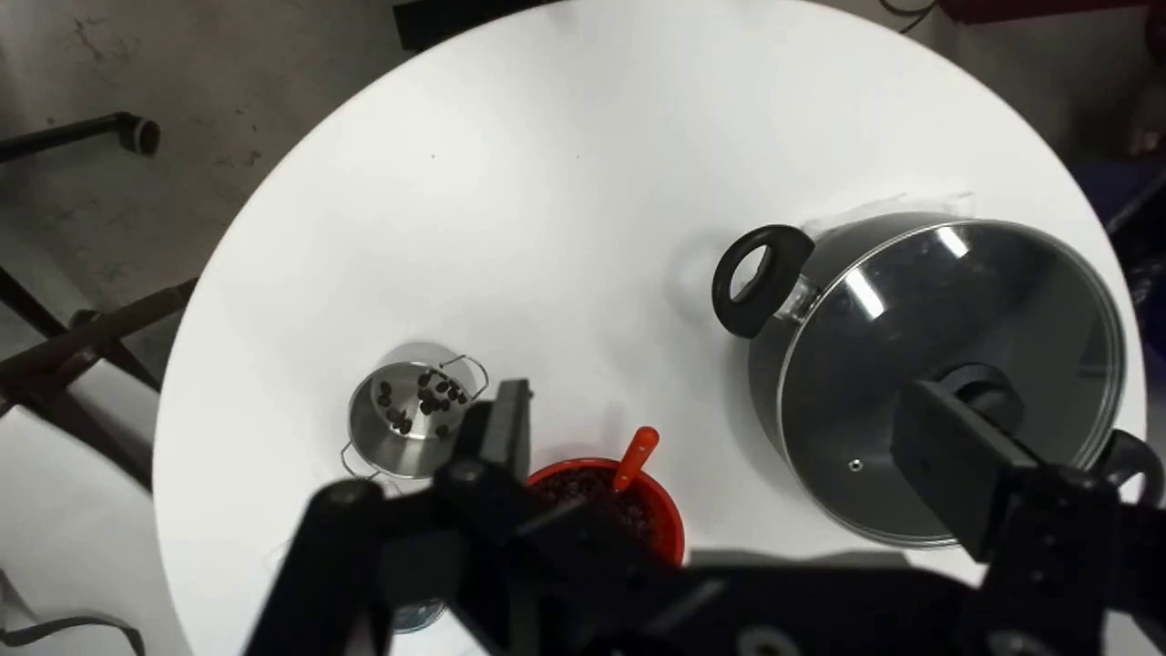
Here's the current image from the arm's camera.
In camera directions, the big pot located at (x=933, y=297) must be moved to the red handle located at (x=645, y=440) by 0.196 m to the left, 0.112 m down and 0.066 m forward.
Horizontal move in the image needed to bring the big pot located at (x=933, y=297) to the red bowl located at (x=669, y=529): left.
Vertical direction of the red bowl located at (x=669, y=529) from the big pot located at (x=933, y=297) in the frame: down
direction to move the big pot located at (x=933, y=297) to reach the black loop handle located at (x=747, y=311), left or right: left
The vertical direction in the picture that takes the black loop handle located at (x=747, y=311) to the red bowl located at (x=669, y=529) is down.
